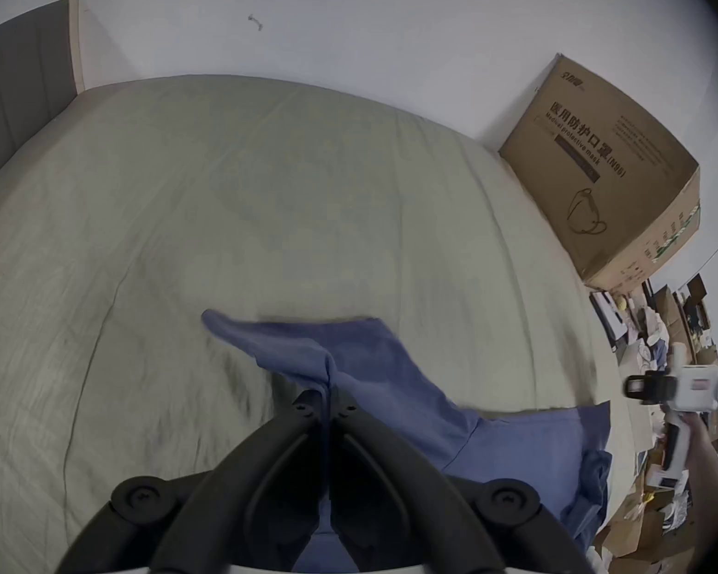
1. What's the distance to pixel (401, 310) from the camera position (inches)? Return JSON.
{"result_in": 10.8}
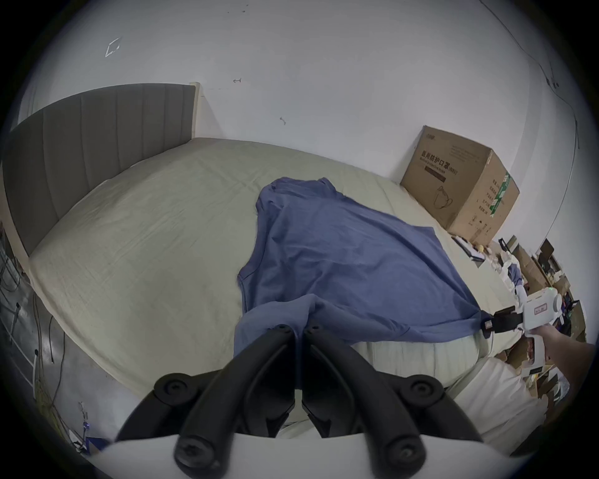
2. What's the distance to pixel (340, 251) from the camera position (inches)? Return JSON.
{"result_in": 13.5}
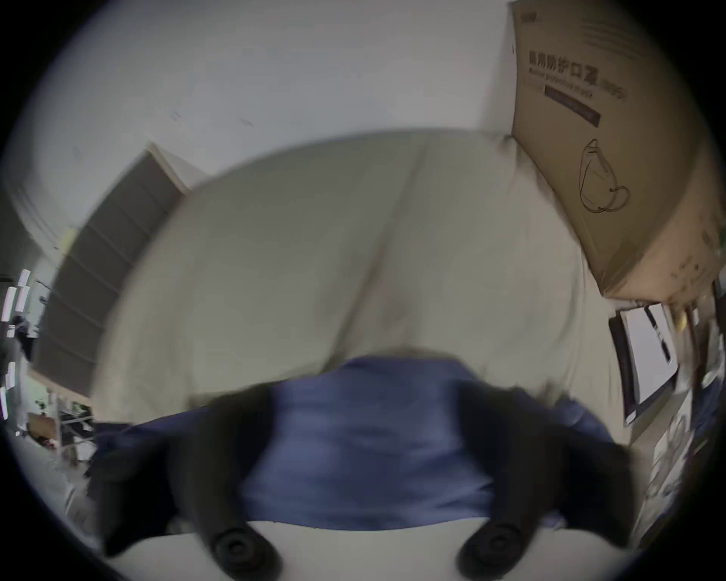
3. What's the distance to pixel (429, 188) from the camera position (inches)? Return JSON.
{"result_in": 13.3}
